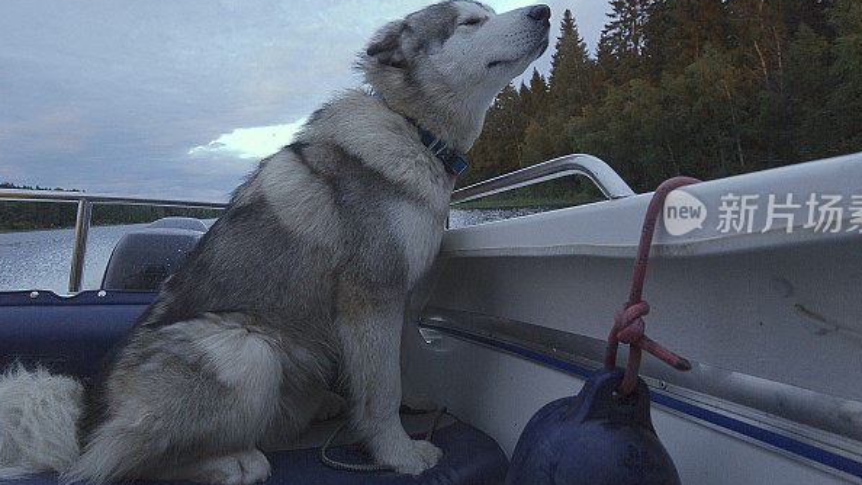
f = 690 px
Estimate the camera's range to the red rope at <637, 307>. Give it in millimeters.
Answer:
Its depth is about 678 millimeters.
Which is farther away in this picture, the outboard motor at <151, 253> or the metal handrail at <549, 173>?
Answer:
The outboard motor is the more distant one.
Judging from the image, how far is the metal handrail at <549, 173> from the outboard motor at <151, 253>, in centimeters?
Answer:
The distance is about 128 centimeters.
